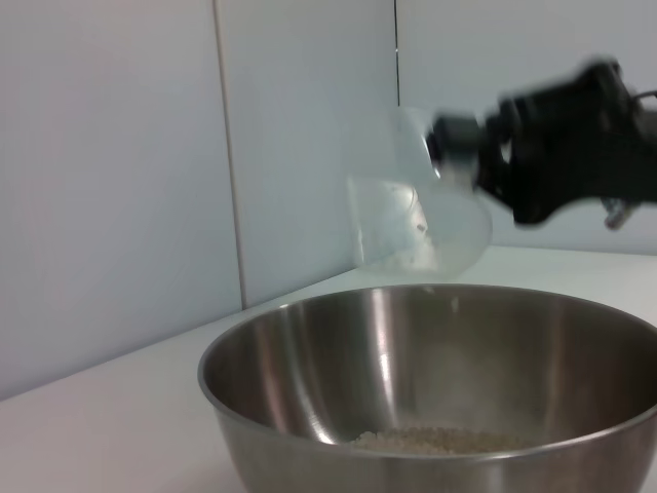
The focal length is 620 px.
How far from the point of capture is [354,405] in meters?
0.390

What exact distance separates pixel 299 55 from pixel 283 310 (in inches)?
17.79

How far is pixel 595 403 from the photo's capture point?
32.7cm

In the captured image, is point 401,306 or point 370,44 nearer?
point 401,306

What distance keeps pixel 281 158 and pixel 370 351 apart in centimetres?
38.3

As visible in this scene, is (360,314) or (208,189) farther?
(208,189)

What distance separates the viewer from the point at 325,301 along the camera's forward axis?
394 mm

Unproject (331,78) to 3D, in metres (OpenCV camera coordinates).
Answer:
(0.012, -0.216, 0.793)

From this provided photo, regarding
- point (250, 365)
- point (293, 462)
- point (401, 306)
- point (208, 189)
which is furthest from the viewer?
point (208, 189)

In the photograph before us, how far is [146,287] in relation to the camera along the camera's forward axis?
1.970ft

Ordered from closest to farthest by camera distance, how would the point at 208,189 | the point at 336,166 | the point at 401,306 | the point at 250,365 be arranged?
the point at 250,365 < the point at 401,306 < the point at 208,189 < the point at 336,166

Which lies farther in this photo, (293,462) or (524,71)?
(524,71)

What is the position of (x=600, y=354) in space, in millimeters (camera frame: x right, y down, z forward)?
(146, 55, 330)

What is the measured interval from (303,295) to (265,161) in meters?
0.164

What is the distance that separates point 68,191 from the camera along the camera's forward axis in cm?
53.1

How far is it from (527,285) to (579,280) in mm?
61

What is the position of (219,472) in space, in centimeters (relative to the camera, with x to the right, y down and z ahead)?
(-6.0, 13.2, 37.0)

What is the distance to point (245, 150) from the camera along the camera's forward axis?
68.5 cm

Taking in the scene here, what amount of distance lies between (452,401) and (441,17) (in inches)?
25.43

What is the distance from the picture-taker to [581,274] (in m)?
0.740

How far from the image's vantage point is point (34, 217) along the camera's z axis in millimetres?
511

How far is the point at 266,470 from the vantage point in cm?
23.7

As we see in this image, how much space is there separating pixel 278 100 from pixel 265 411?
456 millimetres
